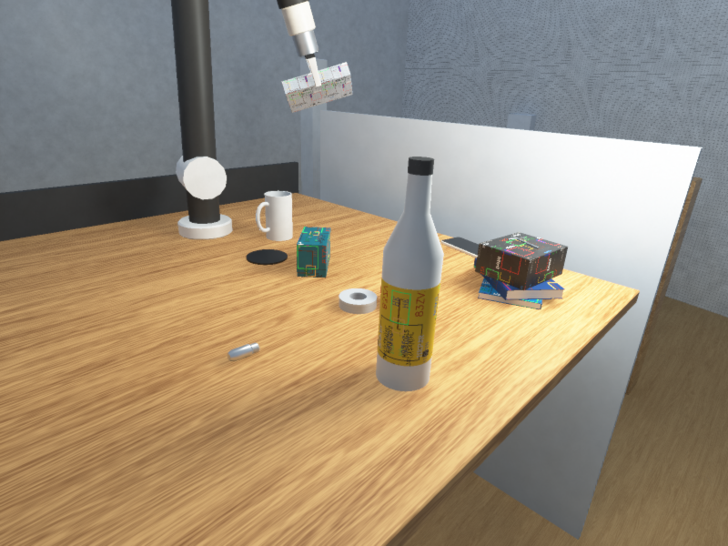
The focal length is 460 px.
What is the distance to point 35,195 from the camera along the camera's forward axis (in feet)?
3.624

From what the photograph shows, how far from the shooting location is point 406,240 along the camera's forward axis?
0.545 m

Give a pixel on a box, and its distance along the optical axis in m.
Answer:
(314, 95), 1.212 m

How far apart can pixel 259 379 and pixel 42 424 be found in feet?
0.822

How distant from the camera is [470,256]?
44.16 inches

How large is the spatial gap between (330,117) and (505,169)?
709 mm

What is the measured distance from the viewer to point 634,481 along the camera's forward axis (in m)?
1.599

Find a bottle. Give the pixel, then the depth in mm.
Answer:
(409, 288), 555 mm

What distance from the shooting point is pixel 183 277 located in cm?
93.3

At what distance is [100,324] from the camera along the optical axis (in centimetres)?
74.3

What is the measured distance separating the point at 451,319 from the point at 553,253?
0.839 feet

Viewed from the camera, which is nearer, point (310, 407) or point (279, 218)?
point (310, 407)

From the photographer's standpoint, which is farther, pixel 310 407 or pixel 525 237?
pixel 525 237

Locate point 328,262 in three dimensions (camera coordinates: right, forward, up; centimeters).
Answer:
(-7.9, 103.5, 2.4)

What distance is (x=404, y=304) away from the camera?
1.853 feet

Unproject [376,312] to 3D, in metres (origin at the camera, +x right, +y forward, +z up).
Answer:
(0.022, 0.823, -0.071)

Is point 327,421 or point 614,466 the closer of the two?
point 327,421

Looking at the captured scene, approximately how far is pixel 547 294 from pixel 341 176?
100.9 centimetres

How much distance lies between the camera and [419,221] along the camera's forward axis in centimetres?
54.3
